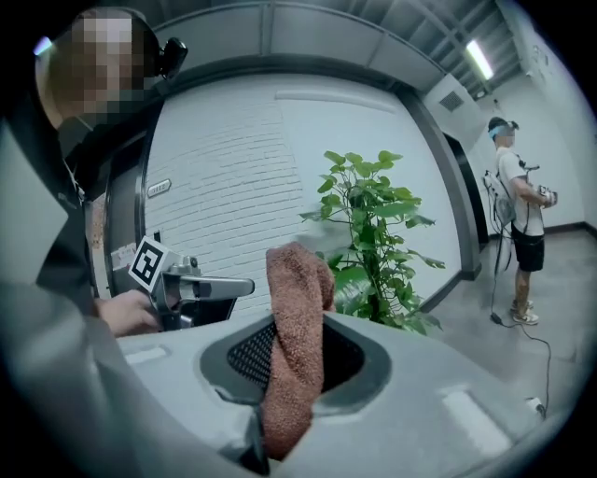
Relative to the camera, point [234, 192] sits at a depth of 0.96 meters.
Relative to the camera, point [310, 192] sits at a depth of 1.07 meters.
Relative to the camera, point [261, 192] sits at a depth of 1.00 meters.
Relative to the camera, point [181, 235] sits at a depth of 0.86 meters.
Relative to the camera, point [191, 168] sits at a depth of 0.92 meters.
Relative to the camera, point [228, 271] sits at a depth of 0.90 meters.
